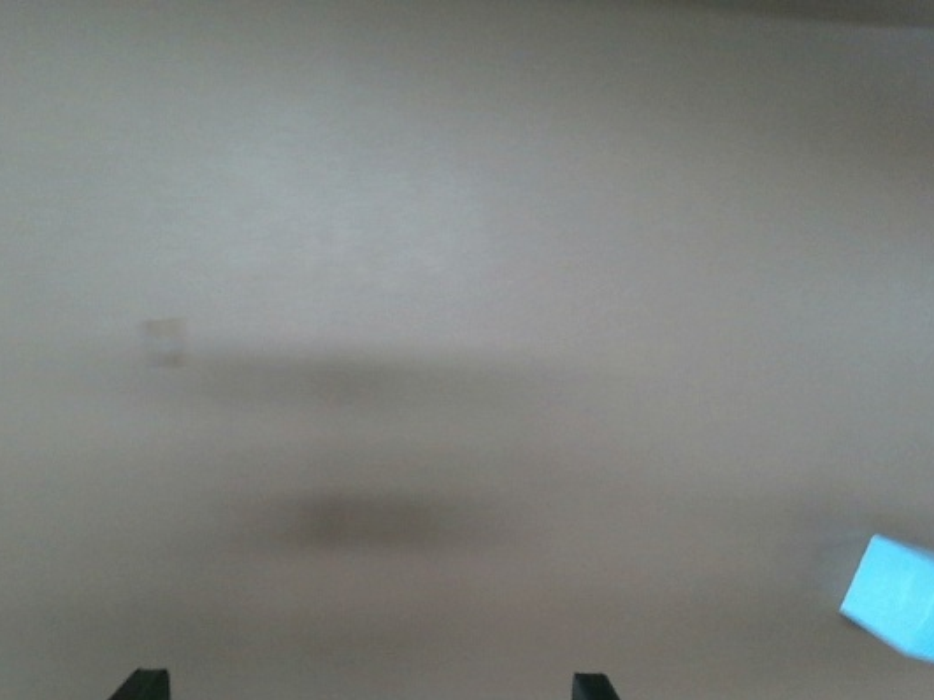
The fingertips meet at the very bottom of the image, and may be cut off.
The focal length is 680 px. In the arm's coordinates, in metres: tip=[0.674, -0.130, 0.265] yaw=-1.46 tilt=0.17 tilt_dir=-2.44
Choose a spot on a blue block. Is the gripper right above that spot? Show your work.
Blue block: pixel (908, 595)
Spot straight below the gripper: (356, 429)
Offset right in the picture ≈ 0.360 m
Offset up in the picture ≈ -0.122 m
Picture right, in the arm's axes = (cos(yaw), sin(yaw)) = (cos(-1.46), sin(-1.46)) = (0.111, -0.994)
Picture up, in the arm's axes = (-sin(yaw), cos(yaw)) = (0.994, 0.111)
Move = offset right · picture right + offset up · picture up = 0.360 · (0.111, -0.994) + (-0.122) · (0.994, 0.111) = (-0.081, -0.371) m
Goal = tip + move = (0.674, -0.130) + (-0.081, -0.371) = (0.593, -0.501) m
Distance to move = √((-0.081)² + (-0.371)²) = 0.380 m
Lined up (within 0.02 m)? 0.380 ≥ 0.02, so no
